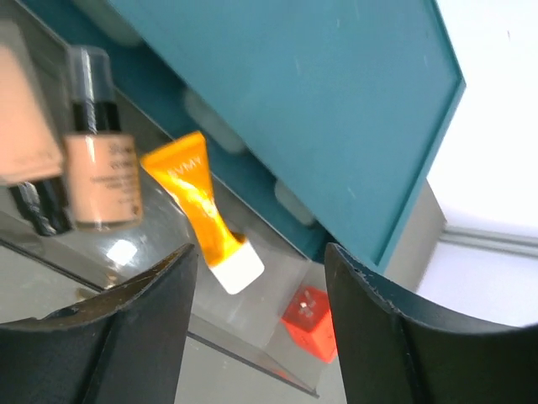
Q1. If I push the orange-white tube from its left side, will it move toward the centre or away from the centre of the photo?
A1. toward the centre

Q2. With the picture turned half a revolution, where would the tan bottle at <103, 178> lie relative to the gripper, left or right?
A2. right

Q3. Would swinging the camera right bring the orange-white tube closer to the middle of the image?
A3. no

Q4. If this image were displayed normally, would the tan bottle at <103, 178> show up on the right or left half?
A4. left

